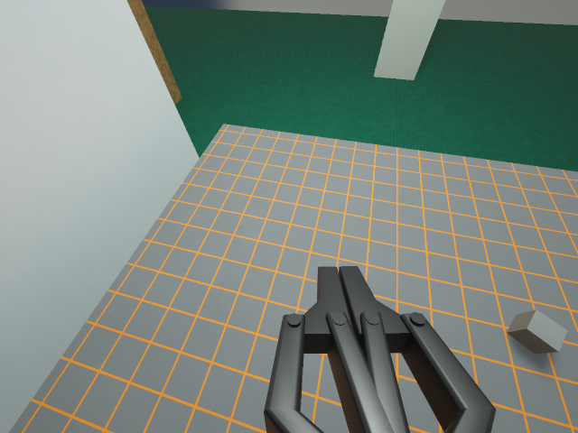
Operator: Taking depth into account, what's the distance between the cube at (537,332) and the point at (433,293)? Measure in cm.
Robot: roughly 7.6 centimeters
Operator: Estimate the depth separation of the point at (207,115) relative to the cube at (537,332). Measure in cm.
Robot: roughly 190.6 centimeters
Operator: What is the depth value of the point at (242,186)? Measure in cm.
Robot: roughly 32.7 centimeters
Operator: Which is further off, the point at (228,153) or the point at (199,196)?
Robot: the point at (228,153)
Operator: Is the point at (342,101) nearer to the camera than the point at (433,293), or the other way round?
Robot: the point at (433,293)
